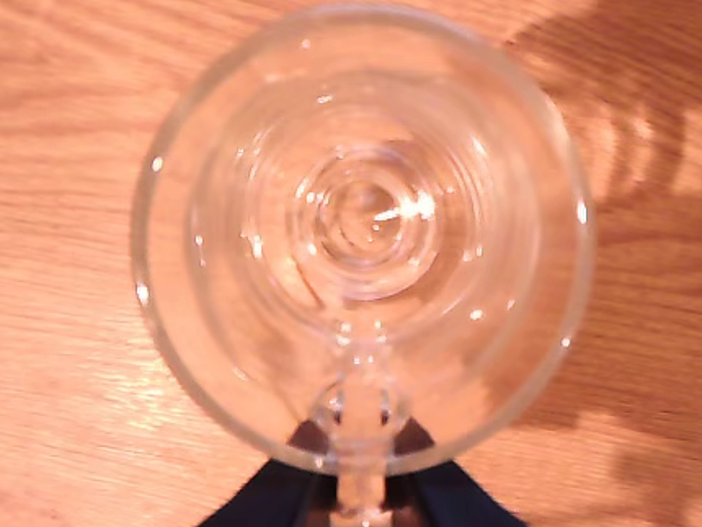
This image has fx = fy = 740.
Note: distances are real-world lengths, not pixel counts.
Going straight from the spot at pixel (624, 390) to the spot at pixel (304, 196) covers 11cm.
The straight-line distance between the spot at pixel (444, 274) and the spot at pixel (575, 371) is 5cm.
The camera sees the spot at pixel (444, 274) at a depth of 21cm.
From the look of it, the spot at pixel (90, 193) is 23cm from the camera.
